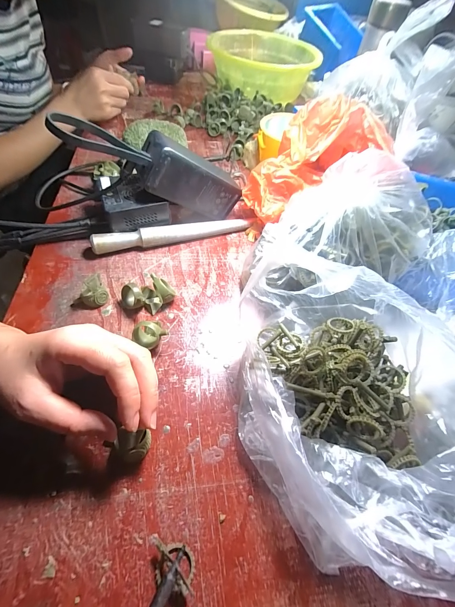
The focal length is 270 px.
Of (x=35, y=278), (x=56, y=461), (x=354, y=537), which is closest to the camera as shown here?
(x=354, y=537)

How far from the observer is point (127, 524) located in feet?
0.634

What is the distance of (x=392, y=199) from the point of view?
26.5cm

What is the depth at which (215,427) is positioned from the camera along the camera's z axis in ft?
0.772

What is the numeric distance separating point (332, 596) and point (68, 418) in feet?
0.699

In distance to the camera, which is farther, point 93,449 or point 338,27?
point 338,27

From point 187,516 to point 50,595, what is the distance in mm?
91

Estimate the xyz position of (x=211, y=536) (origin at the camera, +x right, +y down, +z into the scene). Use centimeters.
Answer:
(-1.1, 16.6, 19.3)

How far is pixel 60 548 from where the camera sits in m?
0.184

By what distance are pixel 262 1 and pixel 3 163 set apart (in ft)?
3.321

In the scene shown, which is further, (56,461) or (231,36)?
(231,36)

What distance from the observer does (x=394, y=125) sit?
386 millimetres

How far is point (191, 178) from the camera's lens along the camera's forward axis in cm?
32.6

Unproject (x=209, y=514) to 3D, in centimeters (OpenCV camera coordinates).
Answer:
(-1.3, 15.6, 20.0)

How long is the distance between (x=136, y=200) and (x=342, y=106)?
27.6 cm

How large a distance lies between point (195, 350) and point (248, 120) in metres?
0.493

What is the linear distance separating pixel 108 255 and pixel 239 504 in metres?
0.295

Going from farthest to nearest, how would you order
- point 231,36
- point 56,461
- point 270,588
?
point 231,36
point 56,461
point 270,588

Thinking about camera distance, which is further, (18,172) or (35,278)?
(18,172)

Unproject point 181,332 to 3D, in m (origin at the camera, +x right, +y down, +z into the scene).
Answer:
(-0.049, 0.031, 0.287)

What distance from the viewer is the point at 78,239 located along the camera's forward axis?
352 mm

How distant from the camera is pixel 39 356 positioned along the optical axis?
189 millimetres

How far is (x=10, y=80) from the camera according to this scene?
0.474 metres
